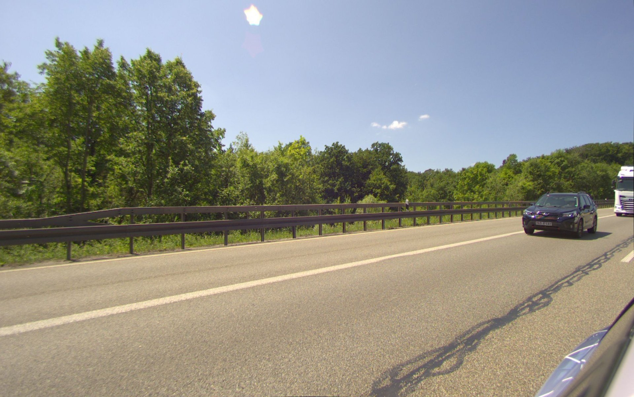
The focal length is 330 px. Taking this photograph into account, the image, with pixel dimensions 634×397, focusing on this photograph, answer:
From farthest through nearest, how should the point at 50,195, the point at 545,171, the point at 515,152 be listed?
the point at 515,152 > the point at 545,171 > the point at 50,195

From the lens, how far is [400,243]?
10.1 metres

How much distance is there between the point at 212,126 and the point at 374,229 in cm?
1012

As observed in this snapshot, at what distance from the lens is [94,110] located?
57.7ft

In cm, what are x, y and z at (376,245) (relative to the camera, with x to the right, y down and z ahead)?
(188, 145, 973)

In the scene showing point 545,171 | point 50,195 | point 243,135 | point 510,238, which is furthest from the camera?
point 545,171

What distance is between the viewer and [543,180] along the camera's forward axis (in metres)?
46.9

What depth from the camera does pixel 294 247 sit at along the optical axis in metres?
9.27

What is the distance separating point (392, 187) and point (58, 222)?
7502cm

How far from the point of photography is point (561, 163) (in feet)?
183

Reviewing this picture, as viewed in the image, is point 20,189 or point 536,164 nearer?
point 20,189

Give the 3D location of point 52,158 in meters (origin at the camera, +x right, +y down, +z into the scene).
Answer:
(-13.61, -1.82, 17.15)

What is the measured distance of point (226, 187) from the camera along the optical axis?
2156 centimetres

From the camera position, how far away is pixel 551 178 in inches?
1913

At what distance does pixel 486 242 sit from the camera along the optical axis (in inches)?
417

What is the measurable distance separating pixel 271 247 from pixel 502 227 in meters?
12.2

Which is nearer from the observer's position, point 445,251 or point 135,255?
point 135,255

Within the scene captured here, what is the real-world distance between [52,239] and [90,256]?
927 millimetres

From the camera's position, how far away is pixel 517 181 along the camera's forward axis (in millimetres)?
46657

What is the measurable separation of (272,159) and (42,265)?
14.3m

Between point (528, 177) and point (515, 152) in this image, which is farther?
point (515, 152)

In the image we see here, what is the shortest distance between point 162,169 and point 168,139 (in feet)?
9.57

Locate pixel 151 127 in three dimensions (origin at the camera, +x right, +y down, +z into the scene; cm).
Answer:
(-805, -321, 1634)
